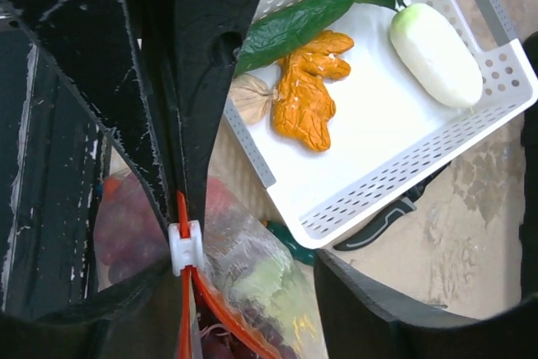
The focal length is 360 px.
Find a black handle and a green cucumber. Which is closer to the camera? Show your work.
Black handle: pixel (386, 219), depth ≈ 38.9 cm
Green cucumber: pixel (295, 20), depth ≈ 33.0 cm
Comparison: 33.0 < 38.9
Closer: green cucumber
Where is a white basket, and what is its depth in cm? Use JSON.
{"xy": [394, 178], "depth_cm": 34.2}
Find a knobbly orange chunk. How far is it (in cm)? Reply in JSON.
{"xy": [309, 91], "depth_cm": 36.6}
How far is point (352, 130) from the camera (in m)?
0.392
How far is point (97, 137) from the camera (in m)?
0.338
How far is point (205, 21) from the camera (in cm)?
7.5
